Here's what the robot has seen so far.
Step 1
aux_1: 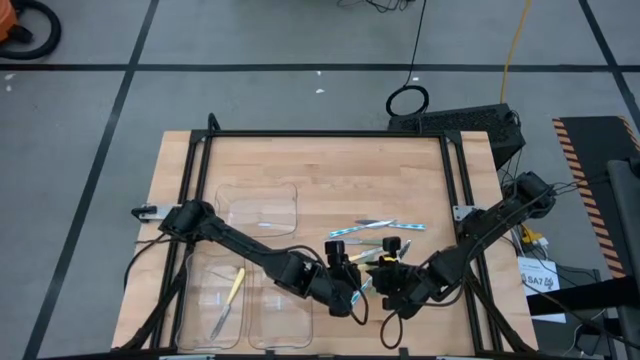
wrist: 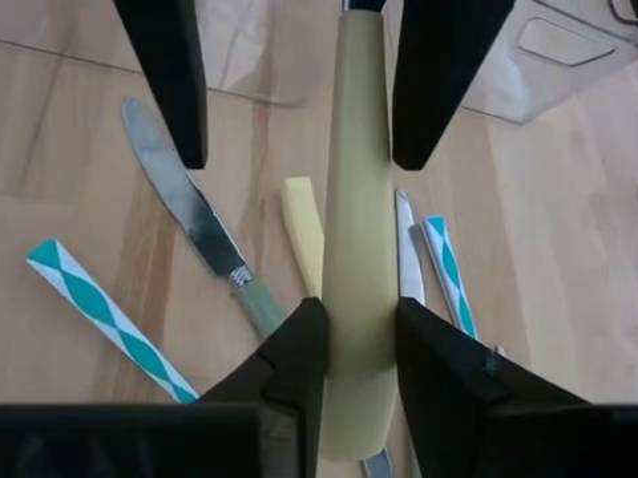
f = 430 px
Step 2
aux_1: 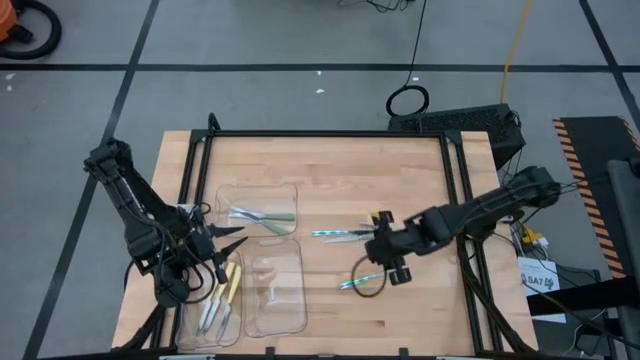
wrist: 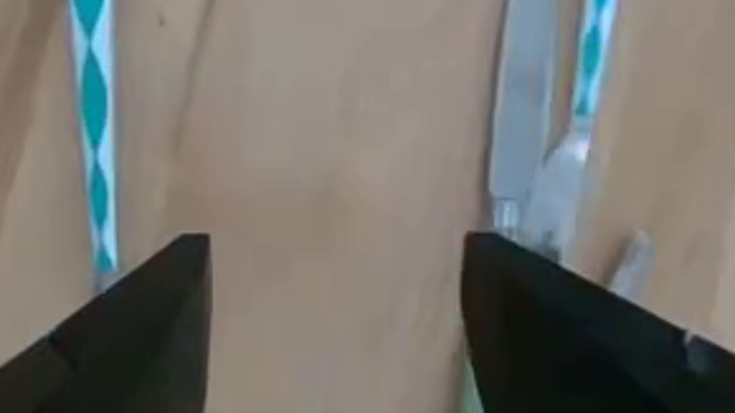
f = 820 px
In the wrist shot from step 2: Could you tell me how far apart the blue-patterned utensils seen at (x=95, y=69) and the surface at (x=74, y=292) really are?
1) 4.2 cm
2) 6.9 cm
2)
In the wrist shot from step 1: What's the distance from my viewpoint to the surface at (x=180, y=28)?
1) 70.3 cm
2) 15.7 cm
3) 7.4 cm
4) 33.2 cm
3)
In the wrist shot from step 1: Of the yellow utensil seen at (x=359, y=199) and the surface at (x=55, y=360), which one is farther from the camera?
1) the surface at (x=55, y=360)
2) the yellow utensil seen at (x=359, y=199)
1)
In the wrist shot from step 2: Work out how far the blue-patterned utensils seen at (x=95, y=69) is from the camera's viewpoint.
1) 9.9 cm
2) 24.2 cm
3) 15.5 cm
2)
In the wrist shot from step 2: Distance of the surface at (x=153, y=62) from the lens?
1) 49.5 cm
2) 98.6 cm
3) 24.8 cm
3)
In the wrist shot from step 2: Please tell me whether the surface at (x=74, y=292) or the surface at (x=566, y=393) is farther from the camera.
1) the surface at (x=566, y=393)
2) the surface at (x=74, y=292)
2)
